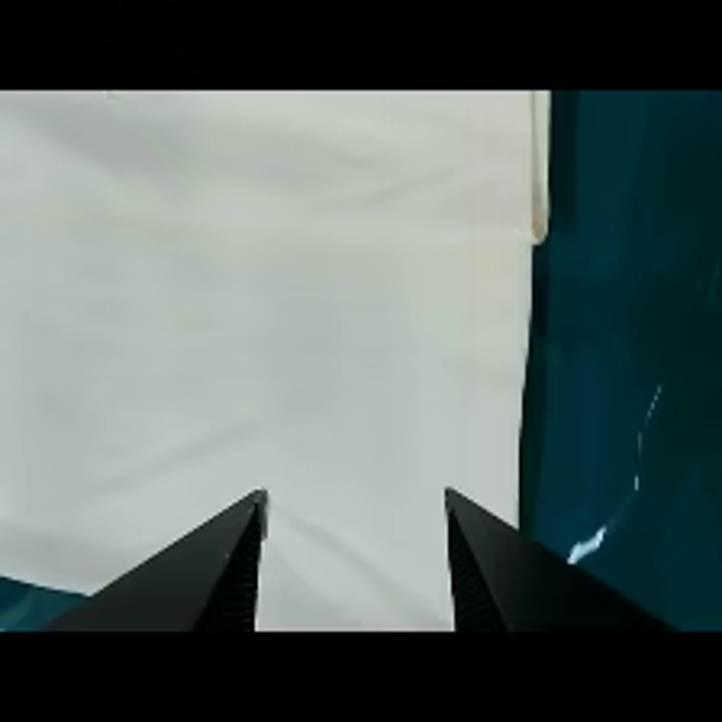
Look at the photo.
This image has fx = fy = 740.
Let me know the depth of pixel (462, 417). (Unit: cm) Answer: Approx. 30.4 cm
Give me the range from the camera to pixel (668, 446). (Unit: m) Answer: Approx. 0.276 m
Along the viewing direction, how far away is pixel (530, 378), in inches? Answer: Approx. 11.3 in
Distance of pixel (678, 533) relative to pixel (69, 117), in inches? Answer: Approx. 12.1 in
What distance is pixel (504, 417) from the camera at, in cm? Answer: Approx. 29.7 cm
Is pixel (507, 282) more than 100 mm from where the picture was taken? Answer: Yep
